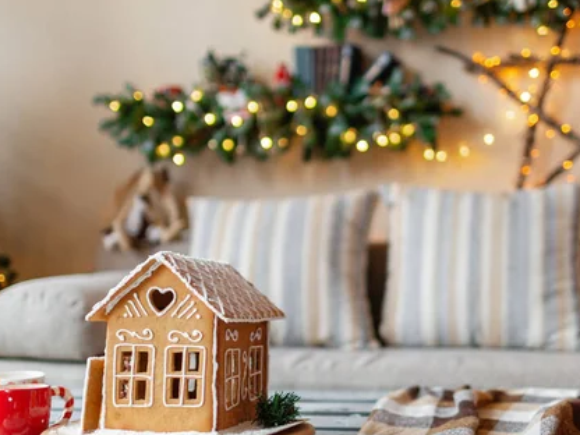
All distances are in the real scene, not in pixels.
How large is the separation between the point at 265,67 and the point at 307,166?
41cm

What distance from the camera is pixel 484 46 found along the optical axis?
2.89 m

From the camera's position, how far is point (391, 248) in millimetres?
2439

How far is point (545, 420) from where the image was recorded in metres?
1.17

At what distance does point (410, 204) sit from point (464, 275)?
0.98 ft

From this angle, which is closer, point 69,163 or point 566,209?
point 566,209

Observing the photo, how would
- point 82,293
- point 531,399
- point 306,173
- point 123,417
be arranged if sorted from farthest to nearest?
point 306,173 > point 82,293 > point 531,399 > point 123,417

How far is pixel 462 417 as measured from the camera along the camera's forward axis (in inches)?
52.3

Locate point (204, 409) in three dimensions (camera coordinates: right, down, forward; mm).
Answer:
(-118, 264, 1106)

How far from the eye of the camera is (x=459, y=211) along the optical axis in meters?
2.37

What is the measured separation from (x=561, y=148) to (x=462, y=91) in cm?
41

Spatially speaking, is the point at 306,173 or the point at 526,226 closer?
the point at 526,226

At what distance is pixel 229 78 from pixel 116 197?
599mm

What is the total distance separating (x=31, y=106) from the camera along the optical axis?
3.18 metres

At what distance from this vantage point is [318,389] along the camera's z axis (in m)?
1.95

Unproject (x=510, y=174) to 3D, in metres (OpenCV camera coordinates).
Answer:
(0.80, -0.15, 2.86)

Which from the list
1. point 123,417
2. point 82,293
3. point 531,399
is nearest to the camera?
point 123,417

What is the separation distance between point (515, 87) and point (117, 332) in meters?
2.11

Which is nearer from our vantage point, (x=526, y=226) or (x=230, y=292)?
(x=230, y=292)

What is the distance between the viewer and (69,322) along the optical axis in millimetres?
1980

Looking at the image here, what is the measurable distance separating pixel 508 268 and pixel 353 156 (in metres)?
0.87

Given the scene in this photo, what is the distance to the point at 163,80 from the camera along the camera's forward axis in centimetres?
308

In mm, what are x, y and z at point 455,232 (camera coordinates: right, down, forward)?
(486, 43, 2330)
